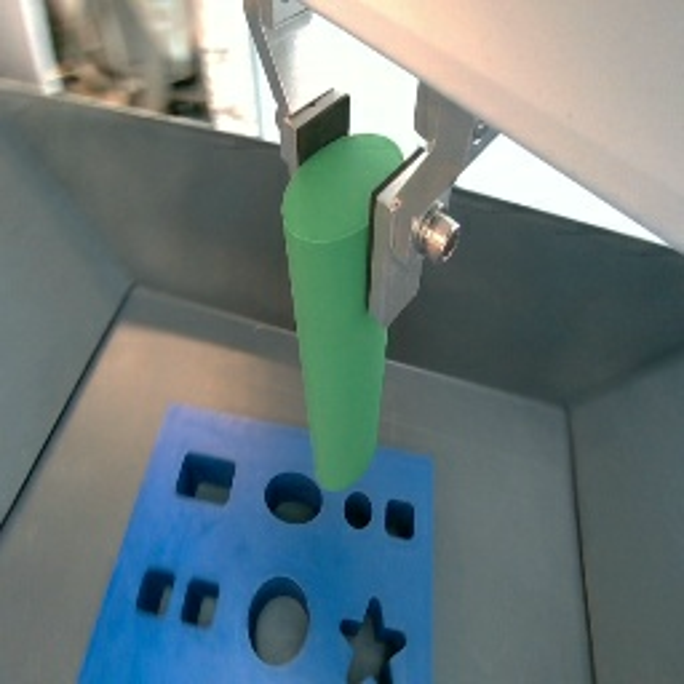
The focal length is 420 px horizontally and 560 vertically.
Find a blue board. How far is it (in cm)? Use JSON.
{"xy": [231, 517], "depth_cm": 31.8}
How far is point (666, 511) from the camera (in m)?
0.332
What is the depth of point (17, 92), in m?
0.386
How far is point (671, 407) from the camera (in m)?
0.360
